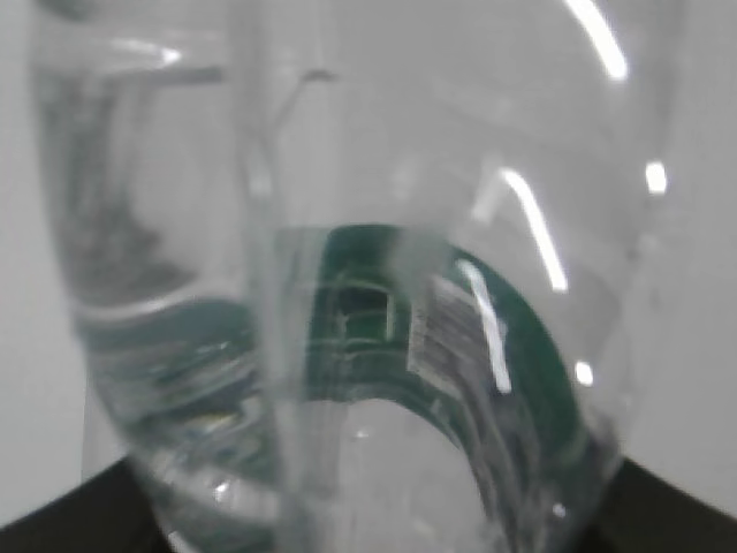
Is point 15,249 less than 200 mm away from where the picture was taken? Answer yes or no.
No.
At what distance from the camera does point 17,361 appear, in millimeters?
340 mm.
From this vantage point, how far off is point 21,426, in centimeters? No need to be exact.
34 cm.
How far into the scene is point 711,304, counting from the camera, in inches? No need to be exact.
11 in.
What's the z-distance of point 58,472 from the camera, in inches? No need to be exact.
14 in.
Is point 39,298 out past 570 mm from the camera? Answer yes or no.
No.
